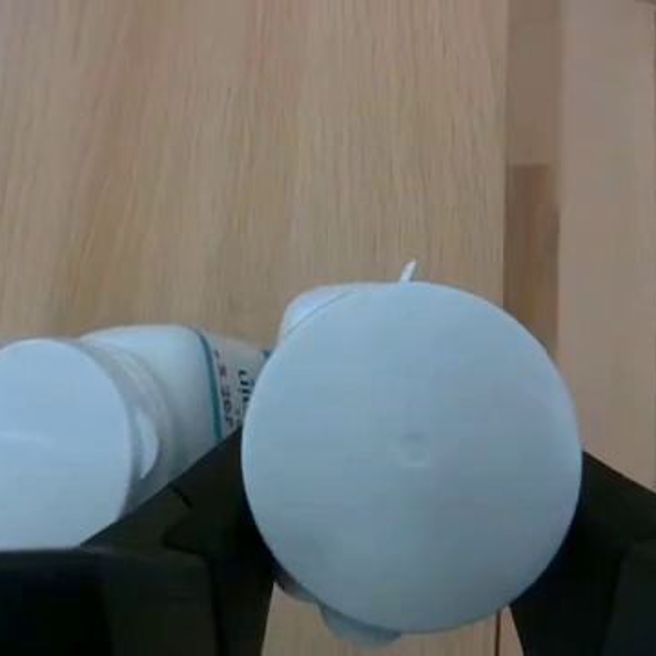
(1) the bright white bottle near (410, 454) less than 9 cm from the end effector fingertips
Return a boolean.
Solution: True
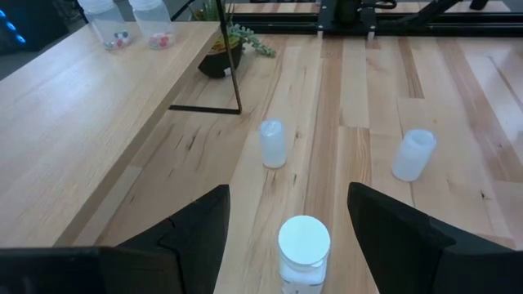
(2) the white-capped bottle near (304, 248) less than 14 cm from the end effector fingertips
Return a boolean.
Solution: True
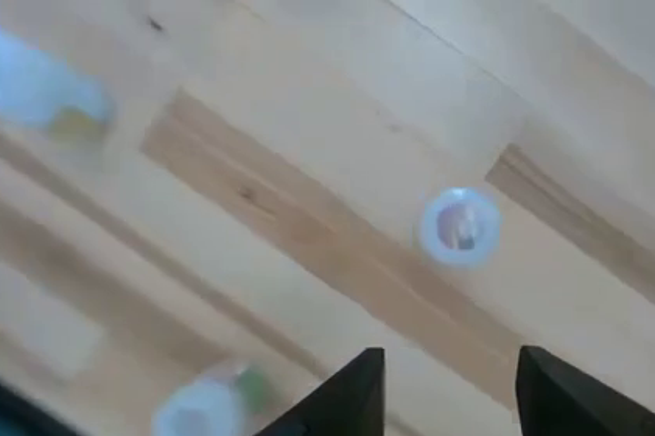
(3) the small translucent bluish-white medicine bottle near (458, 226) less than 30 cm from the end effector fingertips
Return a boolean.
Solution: True
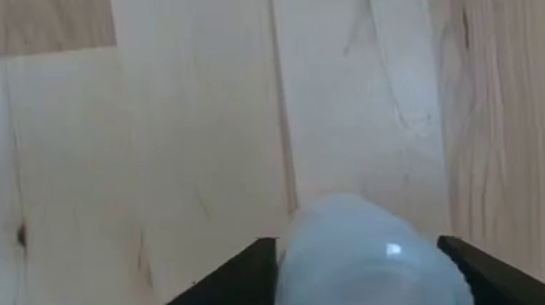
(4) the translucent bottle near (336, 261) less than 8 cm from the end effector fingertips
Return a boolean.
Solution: True
